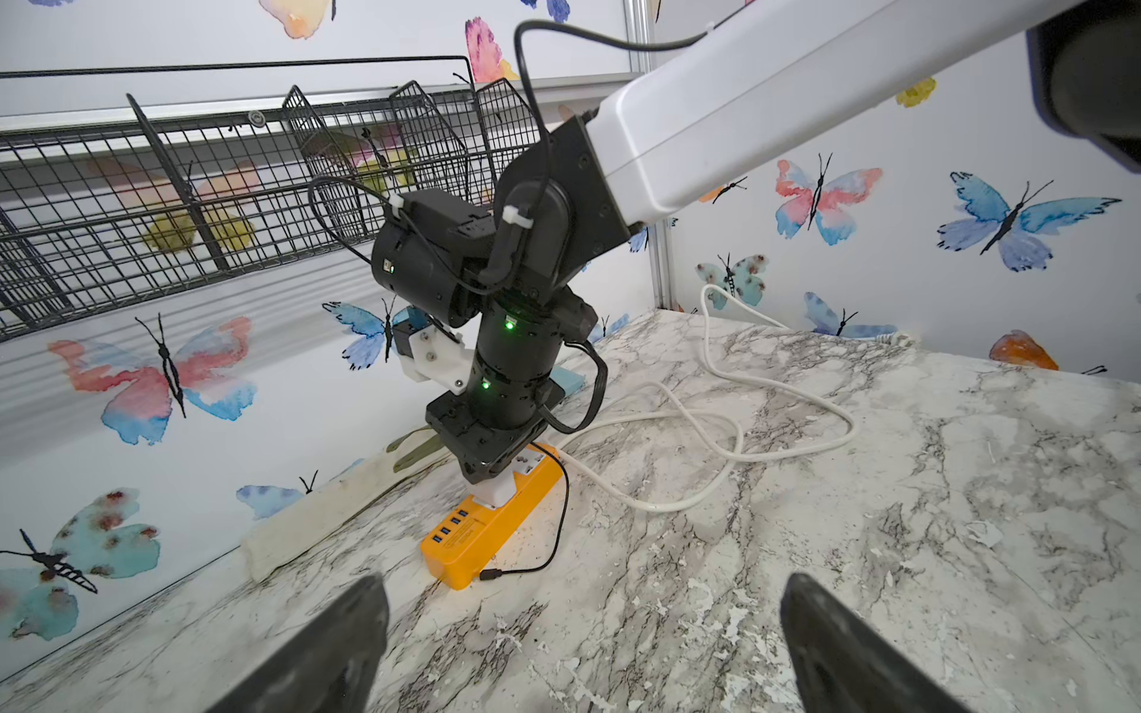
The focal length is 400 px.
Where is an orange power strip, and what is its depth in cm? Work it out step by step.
Pixel: (461, 545)
Endpoints: (469, 495), (511, 534)
Size in pixels = sqrt((511 - 469)^2 + (534 - 495)^2) = 57 px
Physical size: about 5.4 cm
Depth = focal length * physical size / size in pixels = 400 * 5.4 / 57 = 37.9 cm
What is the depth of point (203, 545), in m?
0.46
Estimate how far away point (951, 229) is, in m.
0.53
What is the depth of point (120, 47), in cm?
35.3
